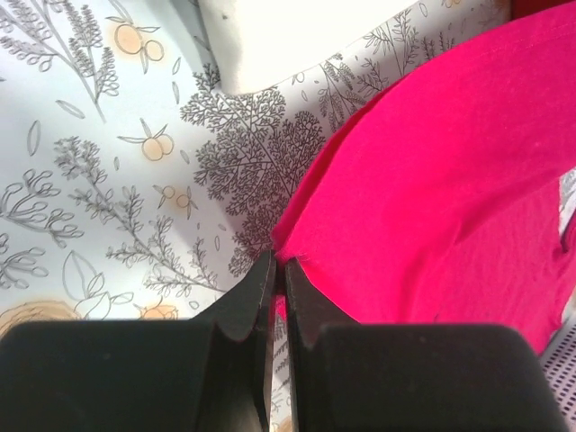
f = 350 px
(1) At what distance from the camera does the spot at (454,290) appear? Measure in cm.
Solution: 37.1cm
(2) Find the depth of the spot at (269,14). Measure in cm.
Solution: 14.3cm
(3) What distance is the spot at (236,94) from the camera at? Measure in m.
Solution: 0.169m
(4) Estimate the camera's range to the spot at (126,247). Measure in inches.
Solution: 6.9in
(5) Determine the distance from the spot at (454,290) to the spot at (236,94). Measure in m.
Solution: 0.318m
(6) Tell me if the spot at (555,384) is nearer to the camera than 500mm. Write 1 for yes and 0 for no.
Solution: 0
